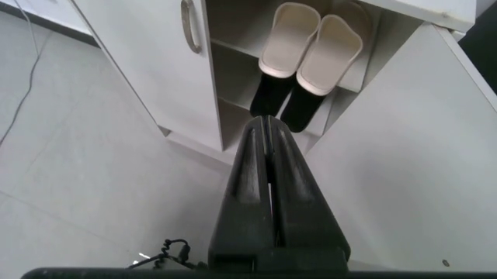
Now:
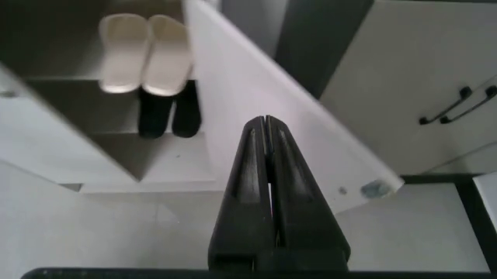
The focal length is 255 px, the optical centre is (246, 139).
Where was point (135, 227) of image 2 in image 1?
[203, 188]
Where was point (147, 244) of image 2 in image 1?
[208, 207]
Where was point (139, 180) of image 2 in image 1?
[224, 149]
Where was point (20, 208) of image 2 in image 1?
[121, 133]
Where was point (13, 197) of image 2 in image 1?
[119, 121]
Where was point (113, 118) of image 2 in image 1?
[231, 89]
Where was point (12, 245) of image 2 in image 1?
[108, 160]
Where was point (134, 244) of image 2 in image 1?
[198, 202]
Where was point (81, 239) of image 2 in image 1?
[158, 179]
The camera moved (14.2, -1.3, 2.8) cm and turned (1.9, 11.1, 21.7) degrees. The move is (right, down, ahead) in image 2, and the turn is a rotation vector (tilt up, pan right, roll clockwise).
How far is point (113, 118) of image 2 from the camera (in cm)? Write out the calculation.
In image 1: (231, 89)
Lens distortion: small
Corrected for the turn = (231, 89) rotated by (-1.9, -11.1, -21.7) degrees = (165, 115)
Parallax in x = 165 − 113 = 52 px
Pixels from centre = 165 − 246 = -81 px
Depth = (focal length × move right − pixels from centre × move ahead) / parallax = (255 × 14.2 − (-81) × 2.8) / 52 = (3621 − (-226.8)) / 52 = 3847.8 / 52 = 74.0 cm
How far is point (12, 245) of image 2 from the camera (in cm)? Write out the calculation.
In image 1: (108, 160)
Lens distortion: small
Corrected for the turn = (108, 160) rotated by (-1.9, -11.1, -21.7) degrees = (59, 238)
Parallax in x = 59 − 12 = 47 px
Pixels from centre = 59 − 246 = -187 px
Depth = (focal length × move right − pixels from centre × move ahead) / parallax = (255 × 14.2 − (-187) × 2.8) / 47 = (3621 − (-523.6)) / 47 = 4144.6 / 47 = 88.2 cm
